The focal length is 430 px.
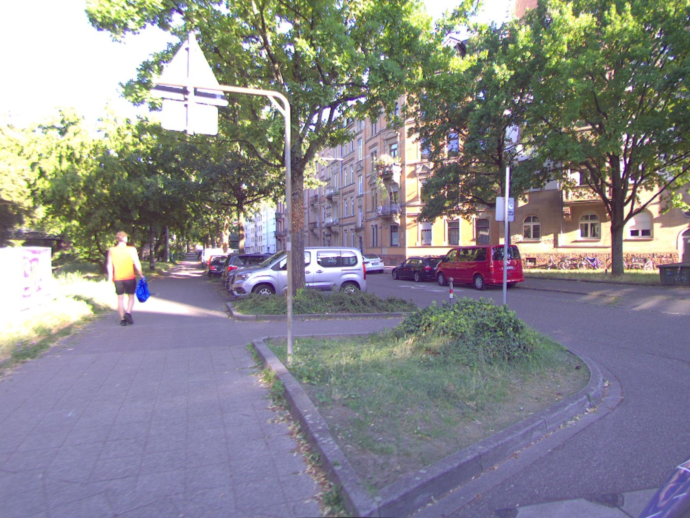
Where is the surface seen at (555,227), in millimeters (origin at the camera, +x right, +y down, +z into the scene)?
(15475, -2232, 31338)

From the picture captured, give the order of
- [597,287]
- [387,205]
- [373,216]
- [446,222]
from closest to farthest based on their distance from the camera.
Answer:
[597,287] → [446,222] → [387,205] → [373,216]

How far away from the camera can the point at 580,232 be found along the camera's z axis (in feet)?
99.8

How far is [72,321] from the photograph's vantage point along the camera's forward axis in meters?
8.44

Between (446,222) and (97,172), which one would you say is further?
(446,222)

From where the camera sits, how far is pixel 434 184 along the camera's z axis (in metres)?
27.3

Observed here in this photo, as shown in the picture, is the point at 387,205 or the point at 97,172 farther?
the point at 387,205

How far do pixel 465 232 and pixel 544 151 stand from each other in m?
17.5

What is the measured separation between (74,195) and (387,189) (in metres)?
26.0

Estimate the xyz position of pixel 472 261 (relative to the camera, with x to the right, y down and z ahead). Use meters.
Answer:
(5.77, 0.10, 19.28)

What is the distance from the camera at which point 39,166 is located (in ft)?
71.2

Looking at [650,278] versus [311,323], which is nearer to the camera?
[311,323]

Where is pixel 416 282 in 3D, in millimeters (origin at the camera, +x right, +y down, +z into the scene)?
(3781, 1192, 22451)

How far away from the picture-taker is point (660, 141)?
15.6m

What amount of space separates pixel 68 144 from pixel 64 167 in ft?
3.62

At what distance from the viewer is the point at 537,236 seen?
32.3 metres

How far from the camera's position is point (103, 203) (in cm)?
2255

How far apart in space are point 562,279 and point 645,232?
13.0 m

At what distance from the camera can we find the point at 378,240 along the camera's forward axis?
42.7 metres

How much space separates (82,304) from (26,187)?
57.7 ft

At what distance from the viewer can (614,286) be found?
16.5 metres

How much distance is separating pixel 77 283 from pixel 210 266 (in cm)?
979

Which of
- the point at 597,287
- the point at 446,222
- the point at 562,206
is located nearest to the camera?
the point at 597,287
